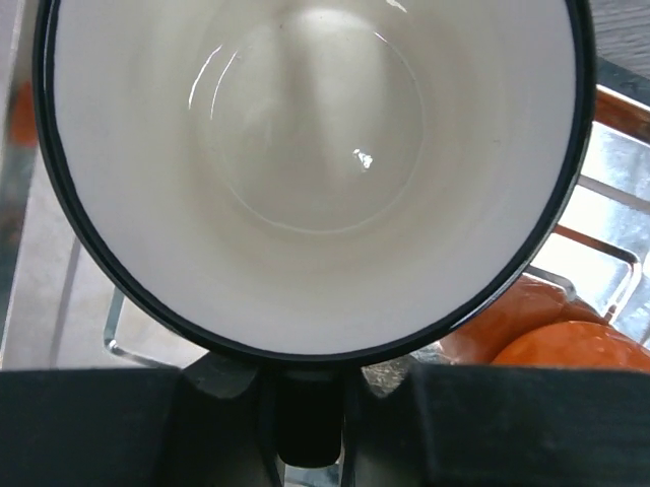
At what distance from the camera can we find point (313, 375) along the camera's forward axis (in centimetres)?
9.4

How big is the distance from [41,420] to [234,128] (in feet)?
0.434

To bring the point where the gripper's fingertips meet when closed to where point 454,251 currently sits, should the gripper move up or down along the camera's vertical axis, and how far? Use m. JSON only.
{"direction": "up", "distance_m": 0.017}

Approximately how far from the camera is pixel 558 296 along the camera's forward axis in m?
0.205

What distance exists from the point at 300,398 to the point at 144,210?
5.5 cm

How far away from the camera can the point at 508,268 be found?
88 millimetres

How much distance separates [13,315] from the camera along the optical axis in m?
0.202

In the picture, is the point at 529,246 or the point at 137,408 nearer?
the point at 137,408

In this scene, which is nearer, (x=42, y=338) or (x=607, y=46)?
(x=607, y=46)

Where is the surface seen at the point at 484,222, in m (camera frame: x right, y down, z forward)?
(0.036, -0.005, 0.099)

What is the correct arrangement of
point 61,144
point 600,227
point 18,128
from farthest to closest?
1. point 600,227
2. point 18,128
3. point 61,144

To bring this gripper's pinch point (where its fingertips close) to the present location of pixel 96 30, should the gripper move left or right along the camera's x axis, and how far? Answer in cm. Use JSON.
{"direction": "left", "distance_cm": 4.3}

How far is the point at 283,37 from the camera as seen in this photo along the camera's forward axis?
15.3cm

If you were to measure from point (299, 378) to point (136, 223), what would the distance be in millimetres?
50

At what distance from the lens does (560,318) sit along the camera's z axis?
8.16 inches

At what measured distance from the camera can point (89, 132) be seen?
0.090 m

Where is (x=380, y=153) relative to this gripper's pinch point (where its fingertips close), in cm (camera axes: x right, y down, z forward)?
(2.4, -5.0, 0.4)

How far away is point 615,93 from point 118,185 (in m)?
0.191

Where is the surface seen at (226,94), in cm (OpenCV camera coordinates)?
(-3.4, -5.1, 15.1)

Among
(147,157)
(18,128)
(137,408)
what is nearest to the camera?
(137,408)

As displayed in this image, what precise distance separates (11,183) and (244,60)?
11.2cm

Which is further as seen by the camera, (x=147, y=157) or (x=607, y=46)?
(x=607, y=46)

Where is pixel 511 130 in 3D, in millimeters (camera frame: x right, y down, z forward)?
(42, -25, 99)

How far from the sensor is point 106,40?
3.66 inches

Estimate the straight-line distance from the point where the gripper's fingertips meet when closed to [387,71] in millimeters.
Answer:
82

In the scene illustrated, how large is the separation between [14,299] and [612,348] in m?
0.266

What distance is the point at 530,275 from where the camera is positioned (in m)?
0.202
